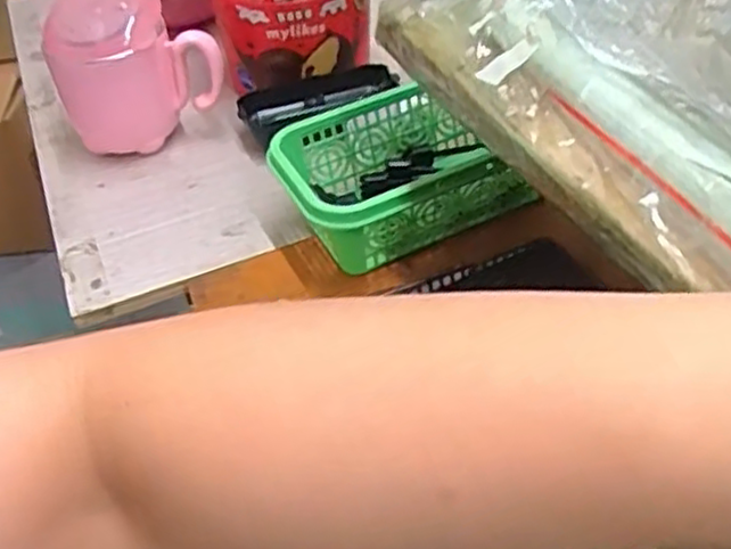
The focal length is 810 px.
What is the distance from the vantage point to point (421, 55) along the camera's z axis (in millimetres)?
356

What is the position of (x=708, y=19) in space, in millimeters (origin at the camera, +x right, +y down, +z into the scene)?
(128, -95, 295)

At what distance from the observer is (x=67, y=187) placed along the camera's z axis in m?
0.537

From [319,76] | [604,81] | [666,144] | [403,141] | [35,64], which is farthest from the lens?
[35,64]

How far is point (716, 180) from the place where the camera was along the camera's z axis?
24.0 centimetres

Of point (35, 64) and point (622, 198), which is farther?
point (35, 64)

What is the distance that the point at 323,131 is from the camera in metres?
0.464

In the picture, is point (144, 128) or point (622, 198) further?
point (144, 128)

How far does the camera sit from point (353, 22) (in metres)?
0.549

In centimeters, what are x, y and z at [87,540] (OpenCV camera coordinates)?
(-6.5, 6.1, 19.2)

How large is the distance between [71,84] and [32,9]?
286 mm

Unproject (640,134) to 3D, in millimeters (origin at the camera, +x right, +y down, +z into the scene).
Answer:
(92, -47, 269)

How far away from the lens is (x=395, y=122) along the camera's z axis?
1.582ft

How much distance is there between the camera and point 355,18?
55.0 cm

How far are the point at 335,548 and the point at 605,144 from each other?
166 mm

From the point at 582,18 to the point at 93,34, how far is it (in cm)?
32.6

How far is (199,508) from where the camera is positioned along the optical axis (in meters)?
0.187

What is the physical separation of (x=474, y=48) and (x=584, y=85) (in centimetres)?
6.0

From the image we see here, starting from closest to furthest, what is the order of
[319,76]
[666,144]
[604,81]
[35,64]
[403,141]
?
[666,144] < [604,81] < [403,141] < [319,76] < [35,64]

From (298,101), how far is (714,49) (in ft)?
1.057

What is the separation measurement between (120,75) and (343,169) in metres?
0.157

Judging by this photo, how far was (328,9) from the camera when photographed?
1.725 feet

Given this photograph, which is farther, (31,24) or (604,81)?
(31,24)
